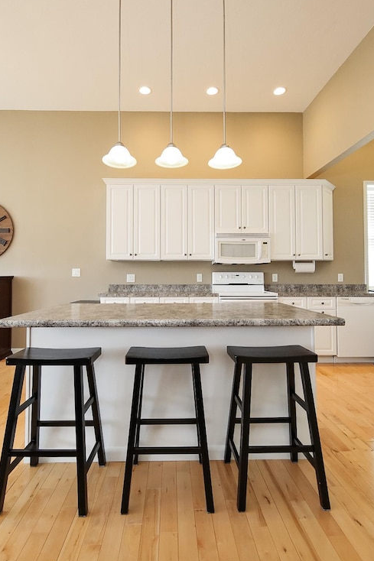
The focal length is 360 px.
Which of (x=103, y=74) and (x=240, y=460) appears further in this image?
(x=103, y=74)

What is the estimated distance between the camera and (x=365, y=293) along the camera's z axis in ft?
14.7

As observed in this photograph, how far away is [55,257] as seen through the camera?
4.80m

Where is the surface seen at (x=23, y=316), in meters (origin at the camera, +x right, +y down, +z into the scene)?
(-0.93, 0.20, 2.01)

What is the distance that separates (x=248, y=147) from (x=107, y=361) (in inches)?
153

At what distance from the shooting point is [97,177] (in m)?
4.80

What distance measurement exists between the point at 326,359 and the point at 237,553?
341 centimetres

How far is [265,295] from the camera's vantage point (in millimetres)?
4404

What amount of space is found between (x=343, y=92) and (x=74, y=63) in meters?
2.87

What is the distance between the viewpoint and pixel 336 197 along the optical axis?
4831 millimetres

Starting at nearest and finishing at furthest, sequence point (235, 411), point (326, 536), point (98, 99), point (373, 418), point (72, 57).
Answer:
point (326, 536) < point (235, 411) < point (373, 418) < point (72, 57) < point (98, 99)

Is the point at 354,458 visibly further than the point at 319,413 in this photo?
No

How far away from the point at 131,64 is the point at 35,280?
2.93 metres

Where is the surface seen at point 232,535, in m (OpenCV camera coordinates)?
(0.19, 1.07, 1.56)

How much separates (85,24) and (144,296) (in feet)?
9.58

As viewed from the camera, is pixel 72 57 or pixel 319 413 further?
pixel 72 57

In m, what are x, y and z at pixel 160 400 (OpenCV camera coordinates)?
(-0.16, 0.70, 2.13)

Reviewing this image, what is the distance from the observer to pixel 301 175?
196 inches

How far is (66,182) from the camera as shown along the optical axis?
4.79 meters

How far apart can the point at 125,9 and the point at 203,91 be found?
1587mm

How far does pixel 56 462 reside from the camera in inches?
85.3

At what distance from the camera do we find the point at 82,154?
188 inches

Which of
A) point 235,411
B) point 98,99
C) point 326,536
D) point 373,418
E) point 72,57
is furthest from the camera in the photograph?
point 98,99
